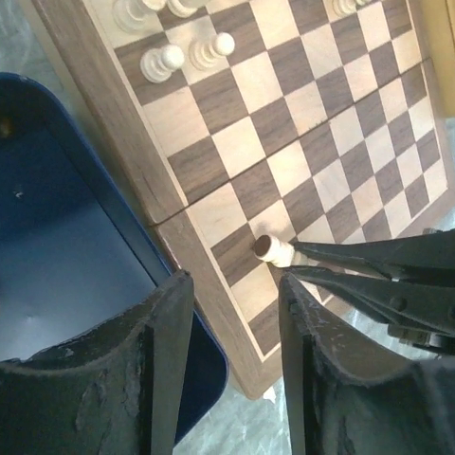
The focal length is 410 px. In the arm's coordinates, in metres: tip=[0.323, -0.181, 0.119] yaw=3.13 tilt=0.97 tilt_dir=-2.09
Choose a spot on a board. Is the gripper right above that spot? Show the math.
Board: at (296, 133)
Where the gripper would land: (150, 251)
Gap right in the picture ~ 0.104 m
Gap up in the picture ~ 0.072 m
Picture right, in the arm's axes = (cos(yaw), sin(yaw)) = (cos(3.13), sin(3.13)) = (-1.000, 0.012)
Picture up, in the arm's axes = (-sin(yaw), cos(yaw)) = (-0.012, -1.000)
Move = gap right * picture right + gap up * picture up = 0.104 * (-1.000, 0.012) + 0.072 * (-0.012, -1.000) = (-0.105, -0.071) m
Goal = tip + move = (0.323, -0.181) + (-0.105, -0.071) = (0.218, -0.252) m
Length of the move = sqrt((-0.105)**2 + (-0.071)**2) = 0.127 m
Lined up (within 0.02 m)? 0.127 >= 0.02, so no
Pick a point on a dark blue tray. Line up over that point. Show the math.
Dark blue tray: at (17, 198)
Where the gripper would land: (150, 251)
Gap right in the picture ~ -0.058 m
Gap up in the picture ~ 0.027 m
Picture right, in the arm's axes = (cos(yaw), sin(yaw)) = (cos(3.13), sin(3.13)) = (-1.000, 0.012)
Picture up, in the arm's axes = (-sin(yaw), cos(yaw)) = (-0.012, -1.000)
Move = gap right * picture right + gap up * picture up = -0.058 * (-1.000, 0.012) + 0.027 * (-0.012, -1.000) = (0.058, -0.028) m
Goal = tip + move = (0.323, -0.181) + (0.058, -0.028) = (0.381, -0.209) m
Length of the move = sqrt(0.058**2 + (-0.028)**2) = 0.064 m
Lined up already (within 0.02 m)? 0.064 >= 0.02, so no
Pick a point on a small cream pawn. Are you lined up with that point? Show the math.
Small cream pawn: at (162, 61)
Where the gripper would land: (150, 251)
Gap right in the picture ~ -0.001 m
Gap up in the picture ~ 0.093 m
Picture right, in the arm's axes = (cos(yaw), sin(yaw)) = (cos(3.13), sin(3.13)) = (-1.000, 0.012)
Picture up, in the arm's axes = (-sin(yaw), cos(yaw)) = (-0.012, -1.000)
Move = gap right * picture right + gap up * picture up = -0.001 * (-1.000, 0.012) + 0.093 * (-0.012, -1.000) = (0.000, -0.093) m
Goal = tip + move = (0.323, -0.181) + (0.000, -0.093) = (0.323, -0.274) m
Length of the move = sqrt(0.000**2 + (-0.093)**2) = 0.093 m
Lined up (within 0.02 m)? 0.093 >= 0.02, so no
